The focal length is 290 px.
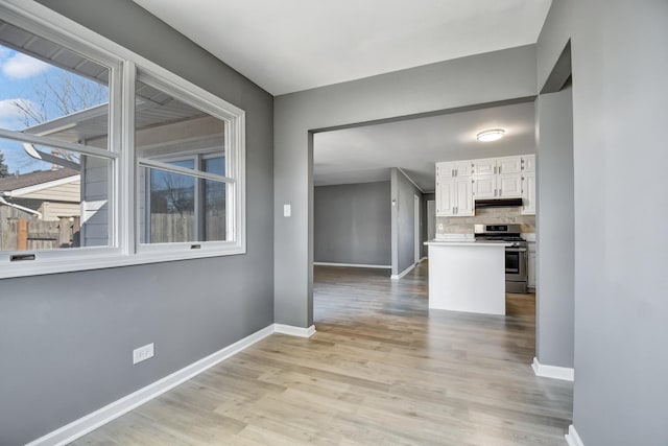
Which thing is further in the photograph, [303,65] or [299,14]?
[303,65]

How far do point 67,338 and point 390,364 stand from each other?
2.21 metres

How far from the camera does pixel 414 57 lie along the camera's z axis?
8.29 ft

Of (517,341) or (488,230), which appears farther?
(488,230)

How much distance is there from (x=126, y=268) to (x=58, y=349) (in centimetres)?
51

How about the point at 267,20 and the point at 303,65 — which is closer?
the point at 267,20

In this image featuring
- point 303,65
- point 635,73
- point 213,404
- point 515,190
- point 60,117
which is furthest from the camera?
point 515,190

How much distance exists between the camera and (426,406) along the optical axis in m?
1.88

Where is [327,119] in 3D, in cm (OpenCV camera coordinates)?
(-7, -107, 302)

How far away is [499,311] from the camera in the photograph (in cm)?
392

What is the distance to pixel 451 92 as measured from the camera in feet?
8.37

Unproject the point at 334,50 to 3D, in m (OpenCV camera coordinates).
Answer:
(0.00, -1.44, 2.43)

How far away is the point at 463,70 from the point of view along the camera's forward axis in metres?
2.52

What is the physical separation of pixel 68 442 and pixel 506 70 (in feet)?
12.5

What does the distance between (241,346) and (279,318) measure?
1.78 ft

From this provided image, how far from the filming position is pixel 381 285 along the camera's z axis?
5.95 m

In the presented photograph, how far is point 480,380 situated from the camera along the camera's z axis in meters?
2.20

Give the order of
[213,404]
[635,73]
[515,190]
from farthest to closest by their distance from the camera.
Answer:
[515,190]
[213,404]
[635,73]

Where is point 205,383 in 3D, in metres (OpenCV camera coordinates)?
(-0.96, 1.20, 2.17)

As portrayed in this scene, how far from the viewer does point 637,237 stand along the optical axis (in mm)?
1008

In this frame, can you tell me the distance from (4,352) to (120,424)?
2.40ft

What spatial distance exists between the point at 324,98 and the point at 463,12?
1.46m

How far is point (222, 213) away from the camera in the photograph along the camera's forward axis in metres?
2.74
